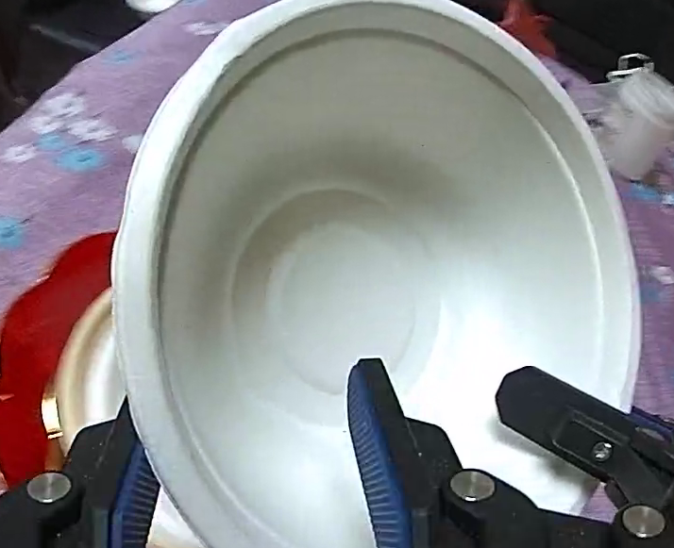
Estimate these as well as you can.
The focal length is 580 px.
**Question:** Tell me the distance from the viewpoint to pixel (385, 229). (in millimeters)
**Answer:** 179 millimeters or so.

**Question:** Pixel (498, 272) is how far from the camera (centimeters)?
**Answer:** 18.2 centimeters from the camera.

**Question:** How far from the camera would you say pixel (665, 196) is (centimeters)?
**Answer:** Its depth is about 61.7 centimeters.

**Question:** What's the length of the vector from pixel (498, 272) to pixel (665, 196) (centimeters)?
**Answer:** Best guess: 56.3 centimeters.

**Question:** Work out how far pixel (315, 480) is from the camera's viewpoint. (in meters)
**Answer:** Looks like 0.140 meters.

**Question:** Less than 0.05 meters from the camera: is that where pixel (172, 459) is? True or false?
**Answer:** false

